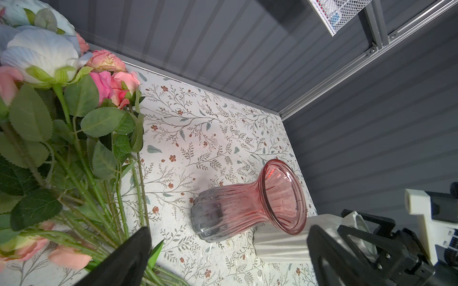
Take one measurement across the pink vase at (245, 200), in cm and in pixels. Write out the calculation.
Physical size ≈ 21.0 cm
Edge pixels: (193, 205), (303, 195)
Size in the image = √((303 − 193)² + (205 − 195)²) = 110 px
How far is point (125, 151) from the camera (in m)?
0.285
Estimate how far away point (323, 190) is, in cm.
72.5
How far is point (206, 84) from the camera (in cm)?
59.2
